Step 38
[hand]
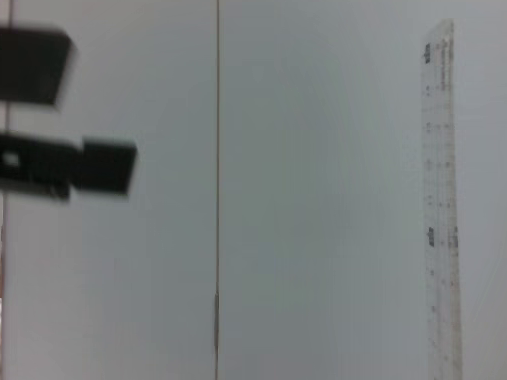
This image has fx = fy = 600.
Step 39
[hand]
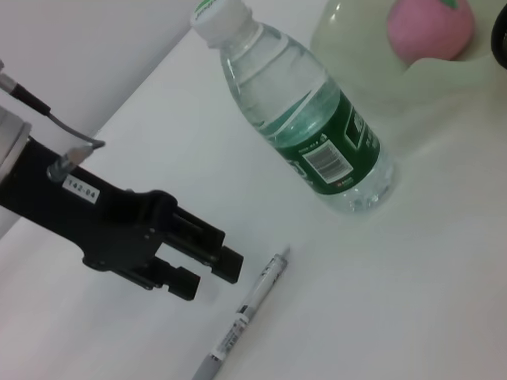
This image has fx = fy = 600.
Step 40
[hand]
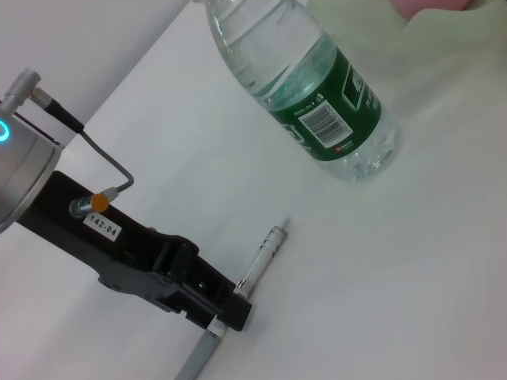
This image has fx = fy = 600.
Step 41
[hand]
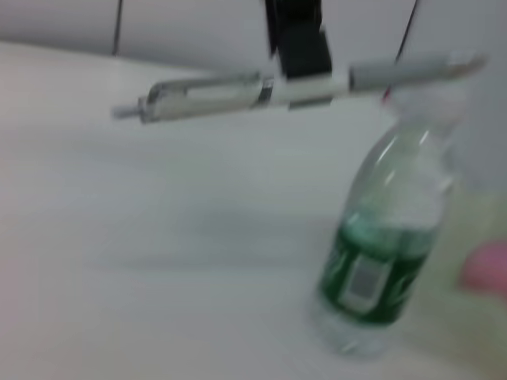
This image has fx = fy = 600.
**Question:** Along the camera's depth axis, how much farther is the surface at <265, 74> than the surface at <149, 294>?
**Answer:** roughly 49.1 centimeters

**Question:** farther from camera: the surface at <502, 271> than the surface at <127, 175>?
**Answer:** no

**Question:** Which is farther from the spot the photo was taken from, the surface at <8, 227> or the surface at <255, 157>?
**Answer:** the surface at <255, 157>

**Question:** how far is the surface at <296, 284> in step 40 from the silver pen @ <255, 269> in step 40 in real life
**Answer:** roughly 3.7 centimeters

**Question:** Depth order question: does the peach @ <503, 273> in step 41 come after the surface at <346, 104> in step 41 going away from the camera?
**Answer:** no

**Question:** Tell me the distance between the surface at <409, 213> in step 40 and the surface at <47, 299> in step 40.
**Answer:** roughly 39.8 centimeters

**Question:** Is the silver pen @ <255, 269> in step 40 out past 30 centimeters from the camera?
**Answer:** yes

